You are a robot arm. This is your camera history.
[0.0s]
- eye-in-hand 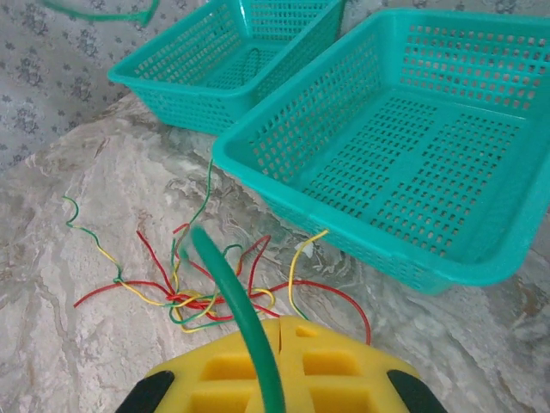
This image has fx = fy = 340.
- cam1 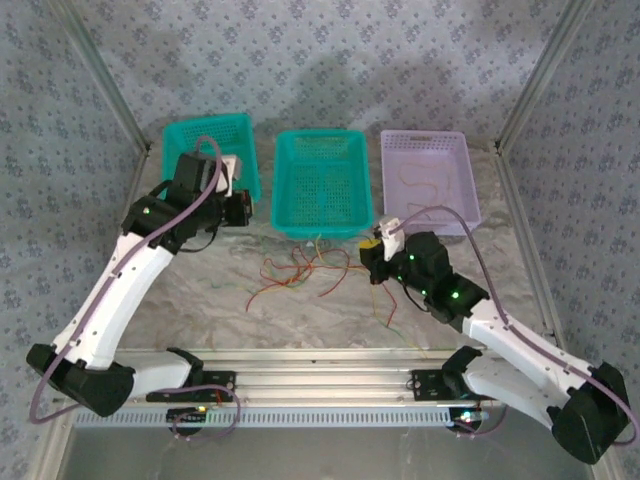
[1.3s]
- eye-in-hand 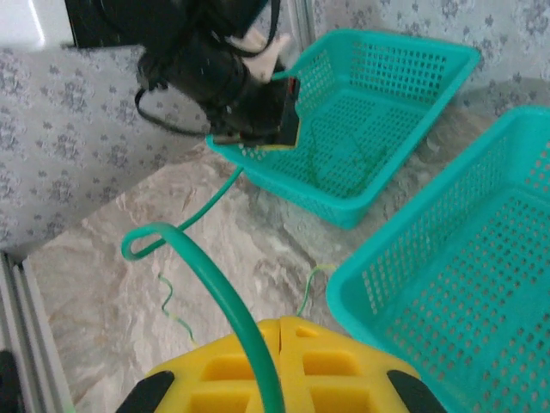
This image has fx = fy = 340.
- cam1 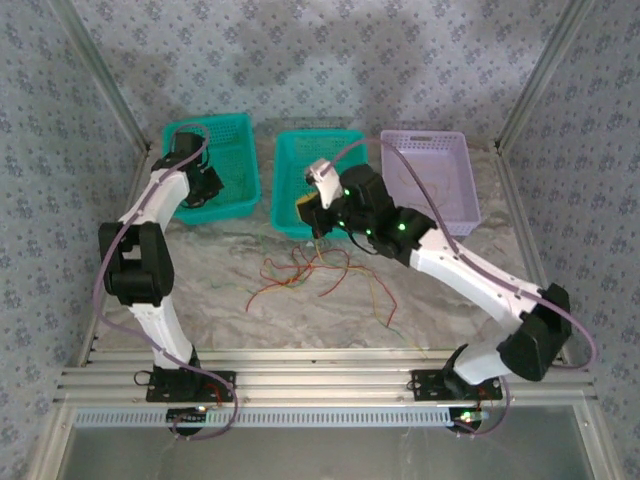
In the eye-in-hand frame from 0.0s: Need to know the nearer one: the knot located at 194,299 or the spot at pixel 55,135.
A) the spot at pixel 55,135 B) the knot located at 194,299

B

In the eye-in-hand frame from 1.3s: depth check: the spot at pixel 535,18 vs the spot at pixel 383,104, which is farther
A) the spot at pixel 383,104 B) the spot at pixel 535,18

A

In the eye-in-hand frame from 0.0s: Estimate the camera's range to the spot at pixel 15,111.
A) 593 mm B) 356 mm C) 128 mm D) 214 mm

A

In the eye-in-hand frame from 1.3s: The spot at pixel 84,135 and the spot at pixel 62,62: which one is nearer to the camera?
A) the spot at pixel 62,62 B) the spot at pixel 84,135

A

